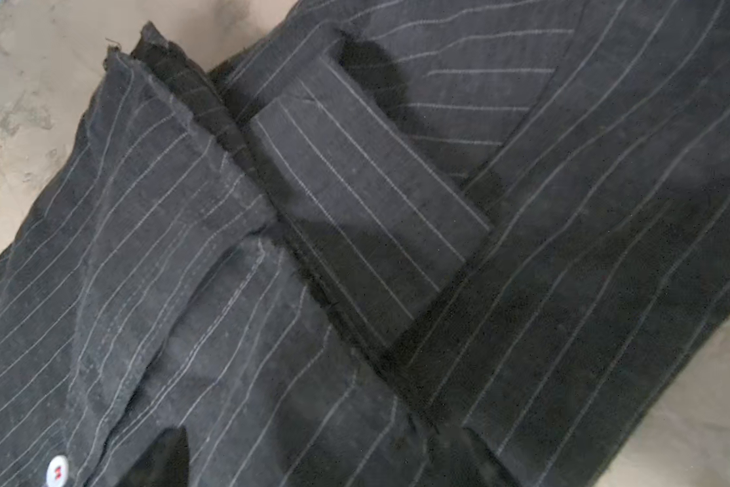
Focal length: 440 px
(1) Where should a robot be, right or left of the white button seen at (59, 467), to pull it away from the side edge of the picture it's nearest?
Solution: Right
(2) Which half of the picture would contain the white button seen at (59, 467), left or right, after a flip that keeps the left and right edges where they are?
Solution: Left
